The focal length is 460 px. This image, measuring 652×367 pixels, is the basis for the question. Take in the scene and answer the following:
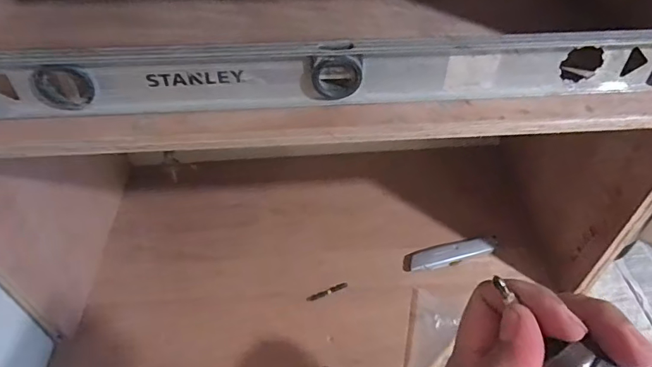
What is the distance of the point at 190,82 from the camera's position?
15.52 inches

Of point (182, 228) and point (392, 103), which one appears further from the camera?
point (182, 228)

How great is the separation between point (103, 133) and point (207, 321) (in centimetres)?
35.3

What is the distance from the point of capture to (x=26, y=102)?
39.7cm

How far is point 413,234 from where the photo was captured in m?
0.74

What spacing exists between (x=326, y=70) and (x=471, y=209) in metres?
0.55

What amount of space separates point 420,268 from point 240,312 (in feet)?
0.88

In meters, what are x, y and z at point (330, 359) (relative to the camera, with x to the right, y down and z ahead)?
(0.007, 0.229, 0.619)

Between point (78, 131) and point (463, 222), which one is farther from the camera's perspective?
point (463, 222)

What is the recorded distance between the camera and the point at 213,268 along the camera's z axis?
0.71 metres

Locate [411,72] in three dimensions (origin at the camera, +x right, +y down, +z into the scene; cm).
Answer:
(7.6, -9.8, 40.1)

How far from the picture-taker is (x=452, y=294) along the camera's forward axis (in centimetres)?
67.7

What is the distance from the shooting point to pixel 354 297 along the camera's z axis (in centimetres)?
67.7

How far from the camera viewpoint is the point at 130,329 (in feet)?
2.12

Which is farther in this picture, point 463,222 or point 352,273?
point 463,222

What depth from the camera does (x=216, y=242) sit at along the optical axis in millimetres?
750

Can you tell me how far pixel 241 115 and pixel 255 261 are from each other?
0.37 m

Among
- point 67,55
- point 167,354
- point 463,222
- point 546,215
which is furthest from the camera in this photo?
point 463,222

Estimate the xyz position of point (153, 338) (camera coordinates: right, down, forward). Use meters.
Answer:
(-0.227, 0.204, 0.639)

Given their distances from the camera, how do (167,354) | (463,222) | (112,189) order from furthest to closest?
(463,222)
(112,189)
(167,354)

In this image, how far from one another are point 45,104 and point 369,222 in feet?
1.60

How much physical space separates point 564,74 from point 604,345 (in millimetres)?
322

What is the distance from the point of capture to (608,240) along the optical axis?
22.44 inches
